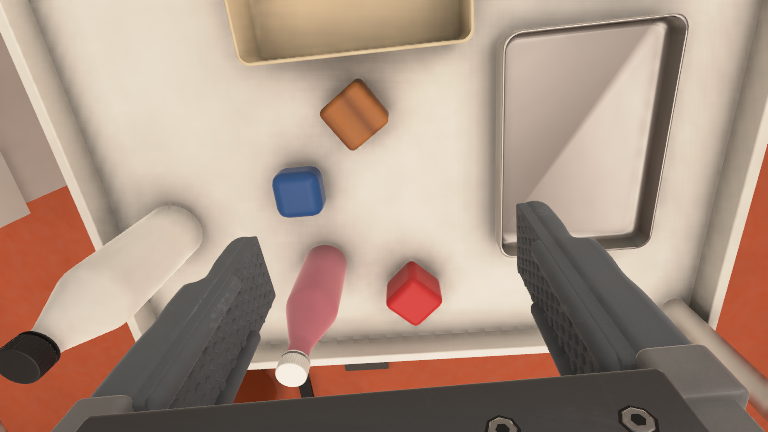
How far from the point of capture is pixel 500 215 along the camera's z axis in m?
0.426

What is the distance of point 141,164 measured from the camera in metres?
0.446

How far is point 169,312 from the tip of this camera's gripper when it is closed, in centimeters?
7.5

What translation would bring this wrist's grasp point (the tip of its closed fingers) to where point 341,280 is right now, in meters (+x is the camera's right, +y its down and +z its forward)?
(-0.048, 0.056, 0.286)

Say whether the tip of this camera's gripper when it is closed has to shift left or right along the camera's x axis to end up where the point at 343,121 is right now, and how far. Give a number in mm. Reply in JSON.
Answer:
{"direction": "left", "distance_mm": 40}

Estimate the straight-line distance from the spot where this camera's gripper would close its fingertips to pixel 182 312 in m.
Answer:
0.072

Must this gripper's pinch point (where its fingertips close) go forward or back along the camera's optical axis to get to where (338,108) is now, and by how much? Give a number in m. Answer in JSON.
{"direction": "forward", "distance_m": 0.223}

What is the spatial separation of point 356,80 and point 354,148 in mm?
63

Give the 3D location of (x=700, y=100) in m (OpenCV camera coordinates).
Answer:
(0.315, -0.115, 0.402)

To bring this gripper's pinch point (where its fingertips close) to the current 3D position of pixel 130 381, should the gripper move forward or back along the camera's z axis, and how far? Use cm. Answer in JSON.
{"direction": "back", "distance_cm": 6.4}

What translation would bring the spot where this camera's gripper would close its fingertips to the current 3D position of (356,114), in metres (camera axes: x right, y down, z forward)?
(-0.027, -0.109, 0.225)

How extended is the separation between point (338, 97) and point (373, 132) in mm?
46

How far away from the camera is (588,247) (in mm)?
109

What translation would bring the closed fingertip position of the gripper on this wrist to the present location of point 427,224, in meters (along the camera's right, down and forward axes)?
(0.049, -0.004, 0.312)

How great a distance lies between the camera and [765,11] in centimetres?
36.2

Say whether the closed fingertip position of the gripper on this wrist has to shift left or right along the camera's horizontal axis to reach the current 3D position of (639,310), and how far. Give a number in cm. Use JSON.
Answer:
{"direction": "right", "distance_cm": 5.2}

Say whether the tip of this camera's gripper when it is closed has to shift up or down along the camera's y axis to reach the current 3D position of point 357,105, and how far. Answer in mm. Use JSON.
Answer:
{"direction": "up", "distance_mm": 116}

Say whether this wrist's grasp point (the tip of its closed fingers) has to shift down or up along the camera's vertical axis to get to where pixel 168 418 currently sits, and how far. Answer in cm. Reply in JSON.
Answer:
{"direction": "down", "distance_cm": 1.9}

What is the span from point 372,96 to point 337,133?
0.158ft

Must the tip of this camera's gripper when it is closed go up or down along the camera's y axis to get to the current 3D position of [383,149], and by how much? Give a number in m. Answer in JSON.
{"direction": "up", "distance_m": 0.085}
